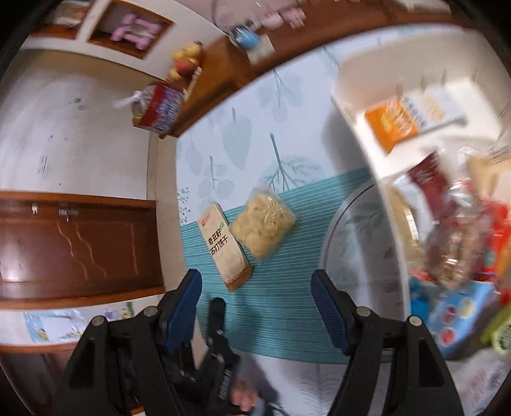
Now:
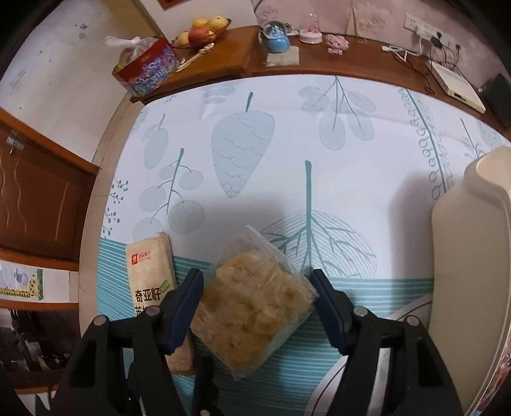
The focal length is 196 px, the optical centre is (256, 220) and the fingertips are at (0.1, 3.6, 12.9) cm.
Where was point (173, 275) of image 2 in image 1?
[225, 219]
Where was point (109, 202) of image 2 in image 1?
[180, 204]
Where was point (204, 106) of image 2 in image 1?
[212, 127]
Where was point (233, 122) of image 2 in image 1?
[230, 129]
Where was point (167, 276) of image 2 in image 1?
[221, 220]
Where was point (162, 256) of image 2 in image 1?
[216, 211]
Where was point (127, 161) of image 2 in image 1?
[182, 177]
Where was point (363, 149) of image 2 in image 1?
[298, 111]
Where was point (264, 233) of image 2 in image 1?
[262, 179]
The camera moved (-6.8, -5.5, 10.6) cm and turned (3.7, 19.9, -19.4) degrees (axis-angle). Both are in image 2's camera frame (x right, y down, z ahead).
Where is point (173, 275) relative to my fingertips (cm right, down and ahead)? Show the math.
Same point in image 1: (225, 219)
Lens distortion: too large to triangulate
Estimated depth ≈ 13.4 cm
Right of the camera ≈ -6.2 cm
Down from the camera ≈ 4.1 cm
From the fingertips = (right, down, depth) - fingertips = (-6.2, 4.1, 13.4) - (0.1, 3.6, 12.9) = (-6.3, 0.5, 0.5) cm
Would closing now pinch that exact spot? no
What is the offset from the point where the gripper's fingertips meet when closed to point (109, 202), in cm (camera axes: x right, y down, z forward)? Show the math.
Same point in image 1: (180, 204)
Lens distortion: large, but it has little effect on this depth
Corrected for the turn = (180, 204) rotated by (-3.7, -19.9, 19.4) degrees = (98, 172)
Shift in y = 172 - 202 = -30 px
Pixels from centre = 172 - 220 = -48 px
Depth = (focal length × move down - pixels from centre × move ahead) / shift = (196 × (-5.5) - (-48) × 10.6) / (-30) = (-1078 - (-508.8)) / (-30) = -569.2 / (-30) = 19.0 cm
Right of the camera ≈ -18.1 cm
Down from the camera ≈ -2.2 cm
From the fingertips = (right, down, depth) - fingertips = (-18.1, -2.2, 19.0) - (0.1, 3.6, 12.9) = (-18.2, -5.8, 6.1) cm
Would closing now pinch that exact spot? no
